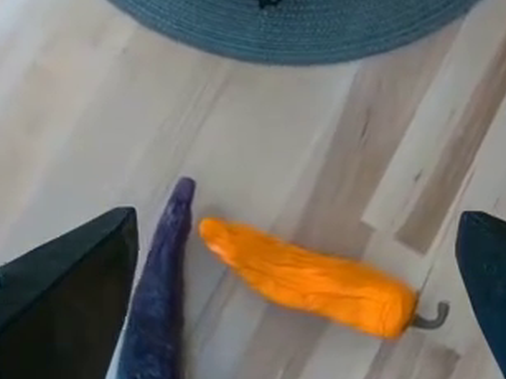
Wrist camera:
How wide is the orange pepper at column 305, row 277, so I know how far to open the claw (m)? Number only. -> 0.033
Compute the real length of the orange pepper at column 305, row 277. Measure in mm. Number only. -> 143
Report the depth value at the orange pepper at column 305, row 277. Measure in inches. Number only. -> 11.3
